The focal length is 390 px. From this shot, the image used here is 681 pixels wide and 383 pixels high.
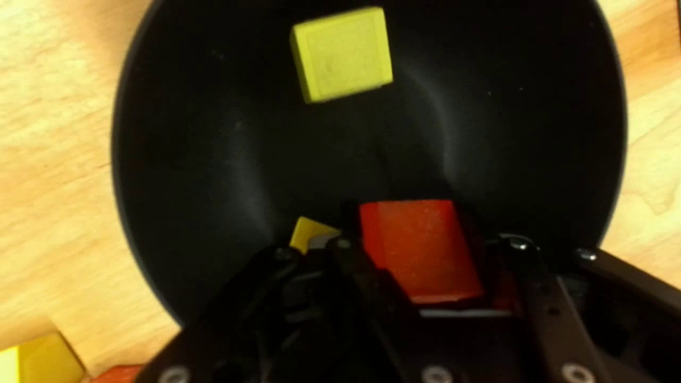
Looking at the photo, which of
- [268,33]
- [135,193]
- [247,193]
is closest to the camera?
[135,193]

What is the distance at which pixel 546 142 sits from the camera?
0.544 feet

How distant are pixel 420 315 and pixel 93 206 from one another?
0.161 meters

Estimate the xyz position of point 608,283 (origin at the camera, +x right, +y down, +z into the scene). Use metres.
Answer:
(0.074, 0.025, 0.108)

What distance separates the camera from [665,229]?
0.754 ft

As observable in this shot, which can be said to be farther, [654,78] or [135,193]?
[654,78]

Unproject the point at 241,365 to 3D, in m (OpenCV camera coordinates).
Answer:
(-0.021, 0.035, 0.080)

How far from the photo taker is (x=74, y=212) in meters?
0.177

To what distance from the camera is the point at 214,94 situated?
15.3cm

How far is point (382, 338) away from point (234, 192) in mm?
113

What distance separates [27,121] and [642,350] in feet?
0.761

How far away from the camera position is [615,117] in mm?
143

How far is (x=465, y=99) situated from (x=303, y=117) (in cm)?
7.5

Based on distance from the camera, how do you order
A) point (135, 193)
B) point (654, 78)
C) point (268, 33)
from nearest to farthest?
point (135, 193)
point (268, 33)
point (654, 78)

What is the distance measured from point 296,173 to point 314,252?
0.063 meters

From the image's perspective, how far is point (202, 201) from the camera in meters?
0.156

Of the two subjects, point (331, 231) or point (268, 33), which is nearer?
point (268, 33)

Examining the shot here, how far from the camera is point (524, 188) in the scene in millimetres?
174

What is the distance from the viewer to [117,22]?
0.534ft

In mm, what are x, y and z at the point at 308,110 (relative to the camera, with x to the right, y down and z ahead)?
(-15, -38, 178)

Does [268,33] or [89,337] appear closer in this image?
[268,33]

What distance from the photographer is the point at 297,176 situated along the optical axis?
184 millimetres

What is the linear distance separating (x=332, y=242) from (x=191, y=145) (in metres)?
0.069
